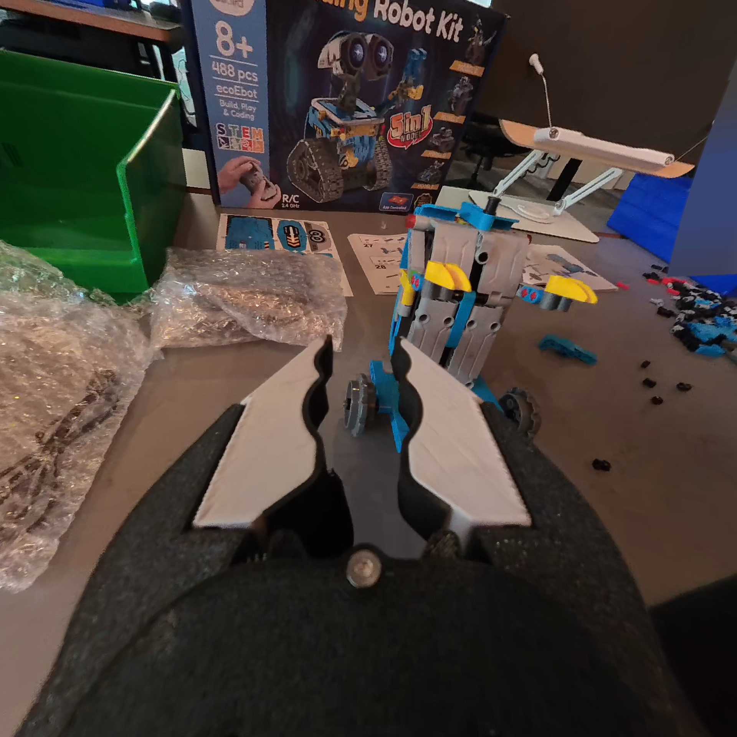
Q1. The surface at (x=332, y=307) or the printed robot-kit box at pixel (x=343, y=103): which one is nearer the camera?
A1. The surface at (x=332, y=307)

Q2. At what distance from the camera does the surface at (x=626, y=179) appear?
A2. 359.9 centimeters

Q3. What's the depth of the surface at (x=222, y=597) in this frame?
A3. 4.8 centimeters

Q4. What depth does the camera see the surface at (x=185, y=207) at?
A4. 37.3 centimeters

